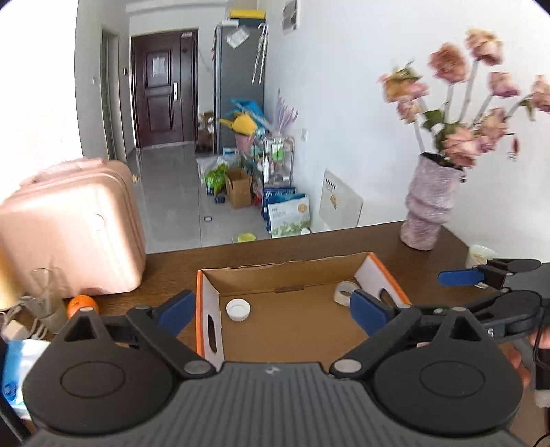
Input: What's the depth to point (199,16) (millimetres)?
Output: Approximately 3067 millimetres.
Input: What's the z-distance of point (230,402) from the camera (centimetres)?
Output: Approximately 4.6 centimetres.
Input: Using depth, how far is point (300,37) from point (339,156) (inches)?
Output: Approximately 42.7 inches.
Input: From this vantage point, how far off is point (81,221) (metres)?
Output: Approximately 0.331 metres.
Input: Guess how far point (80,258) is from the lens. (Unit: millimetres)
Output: Approximately 361 millimetres.
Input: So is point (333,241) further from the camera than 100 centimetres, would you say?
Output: No.
